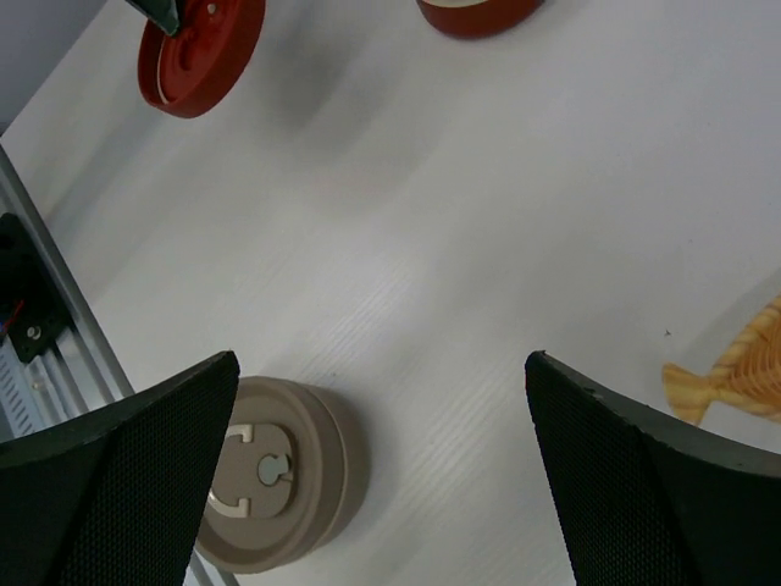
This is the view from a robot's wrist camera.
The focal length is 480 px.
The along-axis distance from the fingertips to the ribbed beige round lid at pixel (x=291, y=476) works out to 0.018m.
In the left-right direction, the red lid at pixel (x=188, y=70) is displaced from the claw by 0.135m to the left.
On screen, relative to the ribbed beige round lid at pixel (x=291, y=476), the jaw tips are higher.
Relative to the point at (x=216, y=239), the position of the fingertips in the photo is lower.
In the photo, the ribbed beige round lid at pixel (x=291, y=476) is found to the left of the gripper.
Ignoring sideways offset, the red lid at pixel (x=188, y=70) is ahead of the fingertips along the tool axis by 0.249m.
